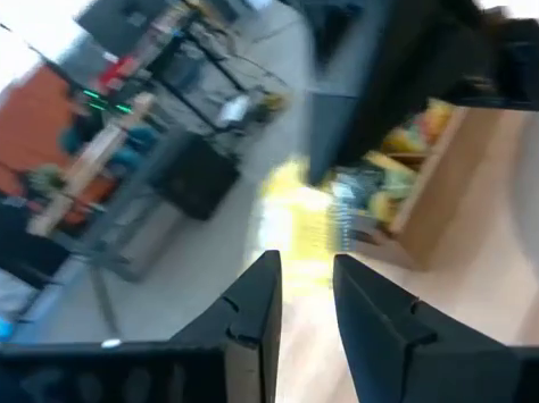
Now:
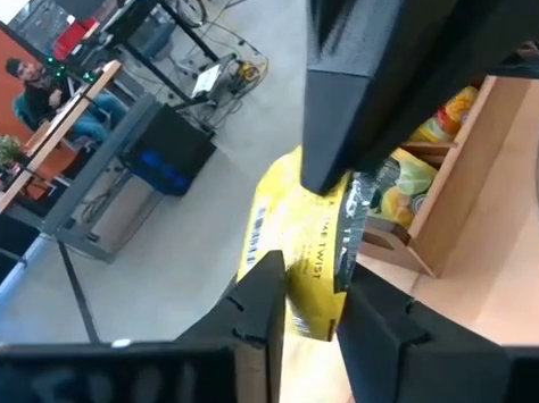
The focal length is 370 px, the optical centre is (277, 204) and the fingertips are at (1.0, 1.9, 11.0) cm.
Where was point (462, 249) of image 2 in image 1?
[445, 246]
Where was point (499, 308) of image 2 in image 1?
[474, 296]
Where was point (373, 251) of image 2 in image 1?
[367, 249]
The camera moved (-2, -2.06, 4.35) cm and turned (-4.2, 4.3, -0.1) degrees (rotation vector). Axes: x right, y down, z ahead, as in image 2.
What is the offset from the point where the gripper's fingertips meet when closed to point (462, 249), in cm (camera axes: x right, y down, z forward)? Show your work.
In image 1: (445, 246)
Lens distortion: small
Without the rotation = (445, 246) rotated by (4.2, -4.3, 0.1) degrees = (412, 218)
Shift in x = 412 − 462 = -50 px
Pixels from centre = 412 − 277 = 135 px
Depth = (focal length × move right − pixels from centre × move ahead) / shift = (370 × (-2) − 135 × 4.35) / (-50) = (-740 − 587.25) / (-50) = -1327.25 / (-50) = 26.5 cm
Right of the camera = (x − centre x) × depth / focal length = (462 − 277) × 26.5 / 370 = 13.2 cm
Down from the camera = (y − centre y) × depth / focal length = (249 − 204) × 26.5 / 370 = 3.2 cm
From the fingertips = (right, down, depth) − fingertips = (13.2, 3.2, 26.5) − (1.0, 1.9, 11.0) = (12.2, 1.3, 15.5) cm
Between the fingers? no
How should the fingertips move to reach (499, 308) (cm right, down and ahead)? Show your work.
In image 1: (474, 296)
Lens distortion: small
Without the rotation = (474, 296) rotated by (4.2, -4.3, 0.1) degrees = (437, 265)
Shift in x = 437 − 499 = -62 px
Pixels from centre = 437 − 277 = 160 px
Depth = (focal length × move right − pixels from centre × move ahead) / shift = (370 × (-2) − 160 × 4.35) / (-62) = (-740 − 696) / (-62) = -1436 / (-62) = 23.2 cm
Right of the camera ≈ 14.1 cm
Down from the camera ≈ 6.6 cm
From the fingertips = (right, down, depth) − fingertips = (14.1, 6.6, 23.2) − (1.0, 1.9, 11.0) = (13.1, 4.7, 12.2) cm
Between the fingers? no
